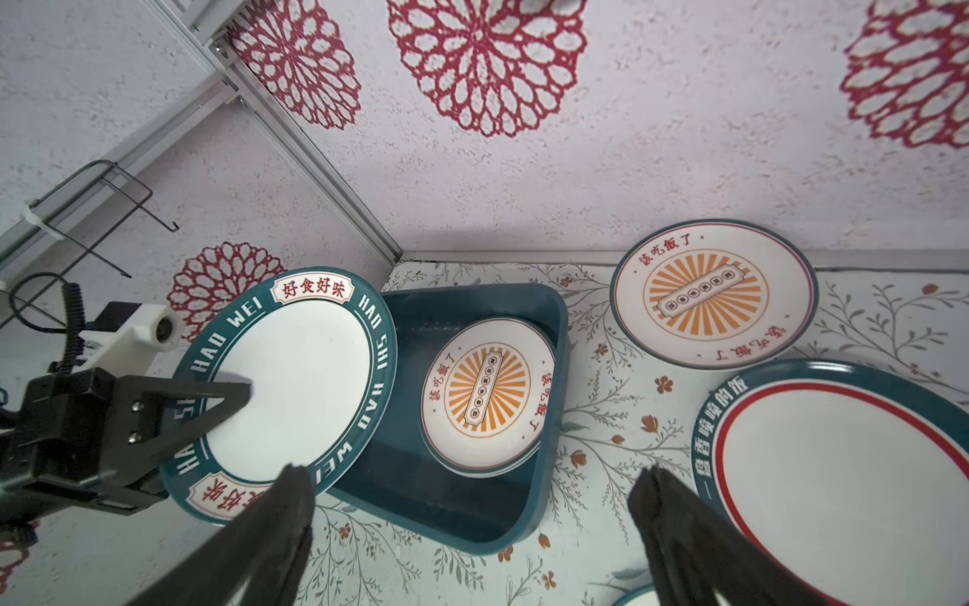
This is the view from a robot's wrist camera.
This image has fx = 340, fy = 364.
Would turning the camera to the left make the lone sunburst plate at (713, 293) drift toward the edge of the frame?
Yes
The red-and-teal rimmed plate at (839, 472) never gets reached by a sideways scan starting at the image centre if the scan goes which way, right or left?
Left
